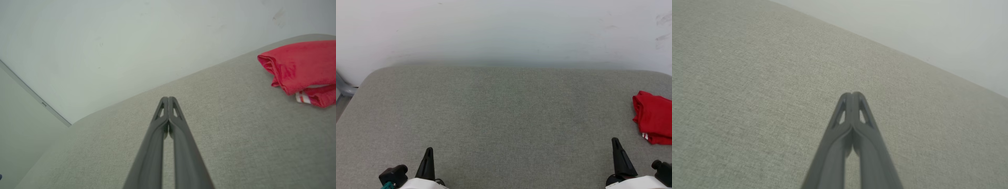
**From this vantage point, how far off is pixel (687, 165)? Give it in mm. Tell me briefly.**
Close to 170 millimetres.

**If I drew a straight line from pixel (762, 135) to pixel (871, 66), how long would it be? Give it in mm. Tell me briefly.**
I'd say 218 millimetres.

**Can you tell how far pixel (920, 44) is from the camera? Give it in mm. Tell me briefly.**
634 millimetres.

**How far does the camera sit from pixel (914, 173)? Give it in mm. Tell me briefly.**
Roughly 218 millimetres from the viewpoint.

**What's the camera's distance to pixel (762, 135)? Give it in mm. Tell me briefly.**
That's 203 millimetres.

**Which one's nearer, pixel (962, 177) or pixel (871, 66)? Tell me briefly.**
Pixel (962, 177) is nearer.

